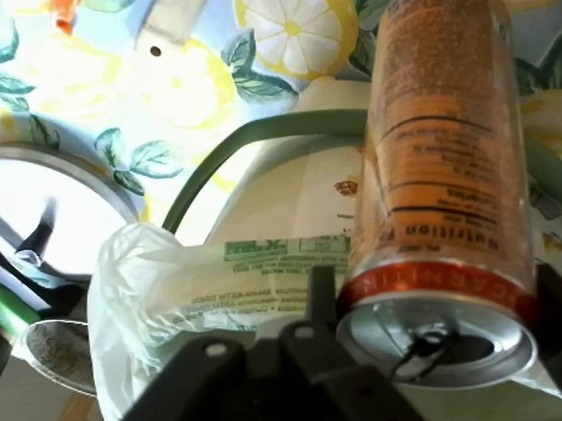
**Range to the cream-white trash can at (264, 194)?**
10.8 inches

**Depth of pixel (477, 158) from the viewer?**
6.0 inches

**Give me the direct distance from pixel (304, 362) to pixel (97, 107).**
14.2 inches

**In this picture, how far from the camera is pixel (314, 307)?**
5.4 inches

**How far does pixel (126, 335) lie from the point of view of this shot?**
9.3 inches

